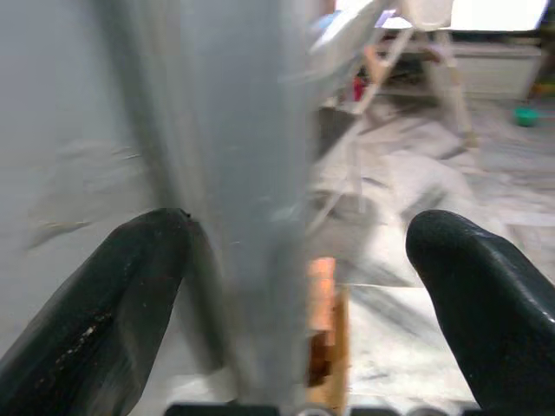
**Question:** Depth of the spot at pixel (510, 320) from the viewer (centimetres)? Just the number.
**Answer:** 6.4

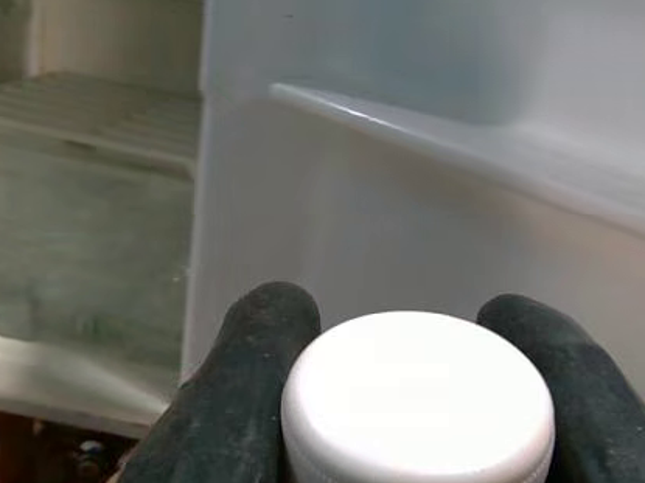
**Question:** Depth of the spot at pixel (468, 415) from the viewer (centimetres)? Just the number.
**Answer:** 6.1

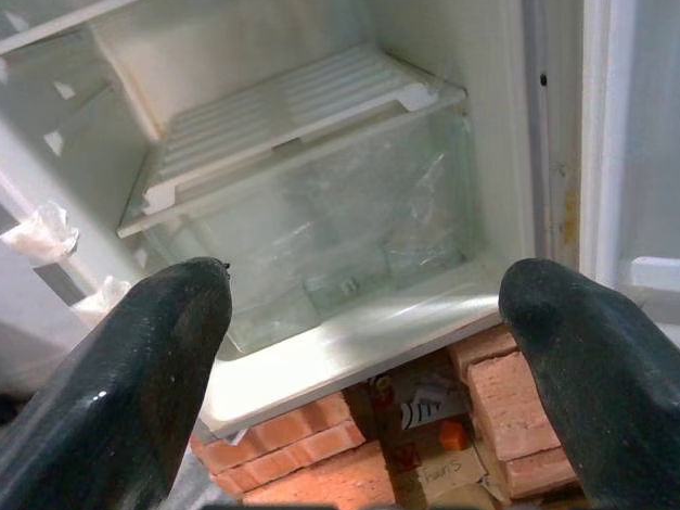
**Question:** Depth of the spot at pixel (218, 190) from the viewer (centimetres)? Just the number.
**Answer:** 44.9

